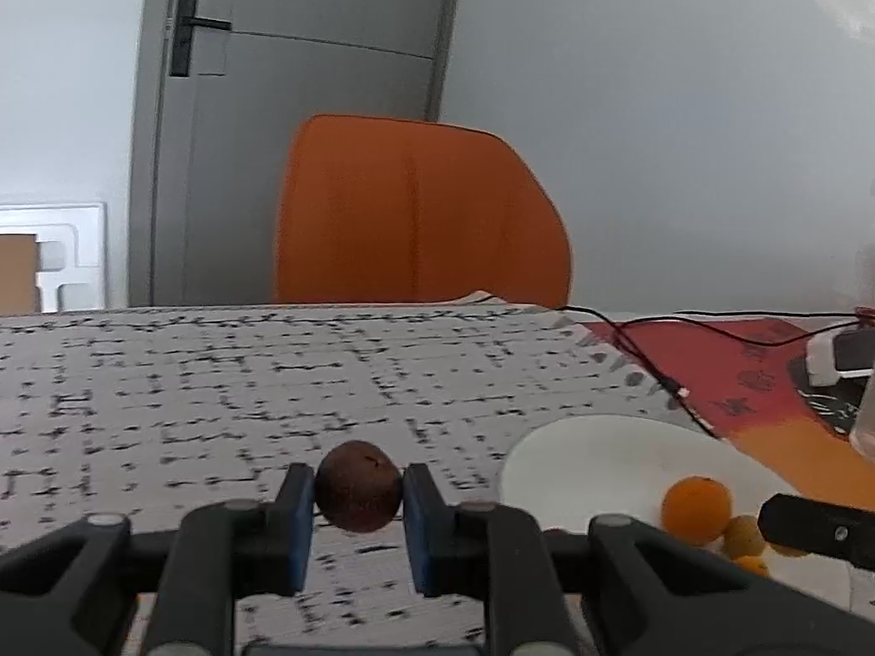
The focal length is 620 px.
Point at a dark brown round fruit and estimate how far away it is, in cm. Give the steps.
Position in the image: (356, 487)
Opposite edges: (358, 441), (358, 532)
Span in pixels = 532 - 441 = 91 px
Actual span ≈ 2.2 cm
Distance from the camera = focal length · actual span / span in pixels = 620 · 2.2 / 91 = 15.0 cm
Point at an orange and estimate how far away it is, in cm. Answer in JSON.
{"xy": [695, 510], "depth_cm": 29.3}
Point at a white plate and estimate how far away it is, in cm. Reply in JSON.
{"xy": [574, 468], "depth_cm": 33.2}
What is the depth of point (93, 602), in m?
0.07
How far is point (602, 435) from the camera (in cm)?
35.1
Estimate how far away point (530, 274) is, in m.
0.89
